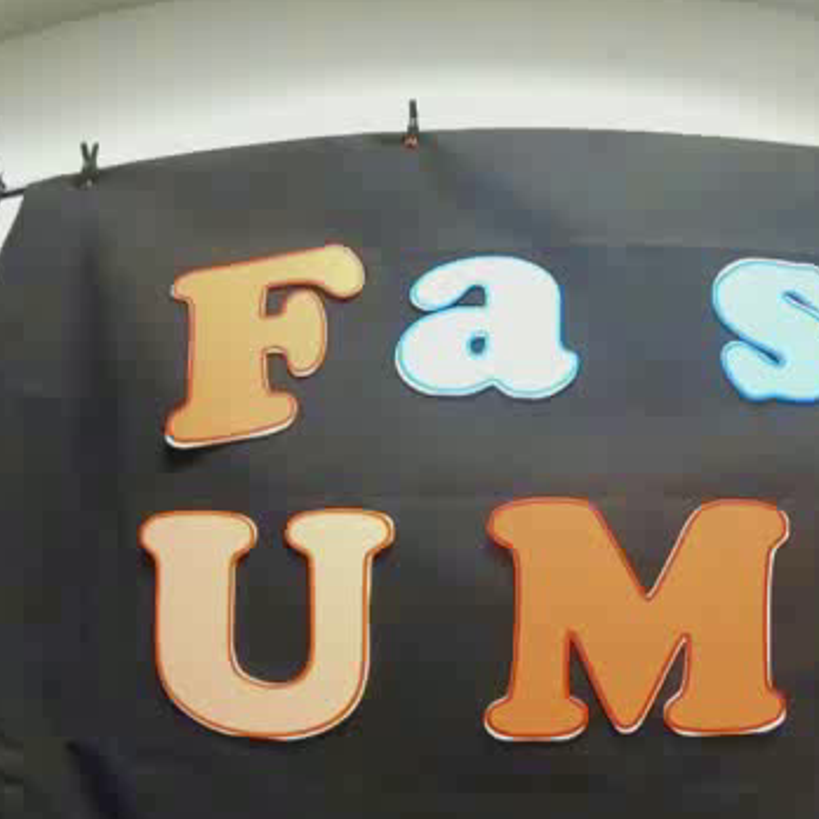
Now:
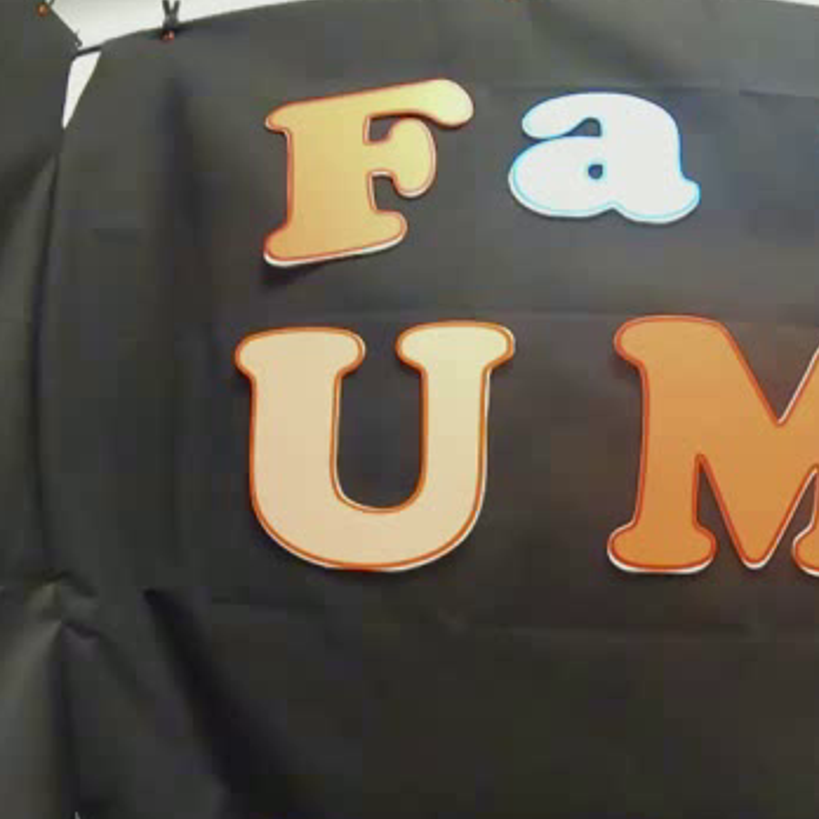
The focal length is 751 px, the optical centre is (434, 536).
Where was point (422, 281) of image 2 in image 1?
[311, 463]
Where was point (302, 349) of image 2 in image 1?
[200, 532]
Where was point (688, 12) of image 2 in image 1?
[579, 158]
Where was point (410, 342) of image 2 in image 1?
[298, 529]
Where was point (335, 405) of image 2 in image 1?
[231, 587]
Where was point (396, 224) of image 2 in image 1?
[287, 406]
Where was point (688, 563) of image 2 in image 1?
[562, 731]
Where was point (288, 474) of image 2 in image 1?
[190, 650]
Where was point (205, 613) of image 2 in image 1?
[117, 771]
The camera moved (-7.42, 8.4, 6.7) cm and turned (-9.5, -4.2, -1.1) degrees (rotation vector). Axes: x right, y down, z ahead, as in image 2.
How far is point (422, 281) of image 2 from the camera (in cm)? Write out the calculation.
In image 1: (311, 463)
Lens distortion: too large to triangulate
Depth by eye ≈ 89.4 cm
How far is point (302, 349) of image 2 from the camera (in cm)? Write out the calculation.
In image 1: (200, 532)
Lens distortion: too large to triangulate
Depth by eye ≈ 90.9 cm
